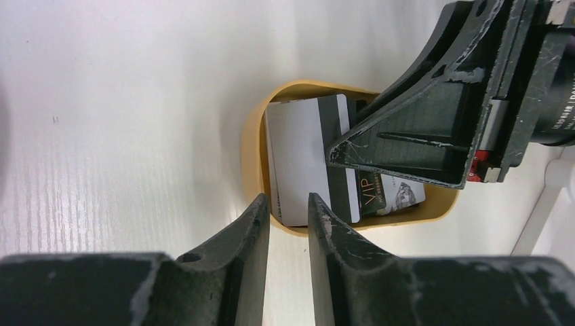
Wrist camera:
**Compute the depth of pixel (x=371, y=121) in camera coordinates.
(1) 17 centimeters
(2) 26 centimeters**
(1)

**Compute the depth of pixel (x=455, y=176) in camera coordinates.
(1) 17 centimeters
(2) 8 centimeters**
(1)

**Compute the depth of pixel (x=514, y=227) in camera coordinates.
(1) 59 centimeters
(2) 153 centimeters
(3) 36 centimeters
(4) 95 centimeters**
(3)

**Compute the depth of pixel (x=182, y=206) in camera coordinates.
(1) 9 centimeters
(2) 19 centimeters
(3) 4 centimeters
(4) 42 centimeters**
(2)

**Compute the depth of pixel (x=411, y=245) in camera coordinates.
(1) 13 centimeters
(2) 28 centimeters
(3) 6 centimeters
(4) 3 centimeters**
(2)

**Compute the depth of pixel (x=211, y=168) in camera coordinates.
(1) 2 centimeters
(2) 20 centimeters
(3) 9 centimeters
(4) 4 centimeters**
(2)

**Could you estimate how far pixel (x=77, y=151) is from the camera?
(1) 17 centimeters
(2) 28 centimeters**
(1)

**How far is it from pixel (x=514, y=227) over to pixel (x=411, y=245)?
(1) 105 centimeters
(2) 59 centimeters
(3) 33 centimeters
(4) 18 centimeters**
(4)

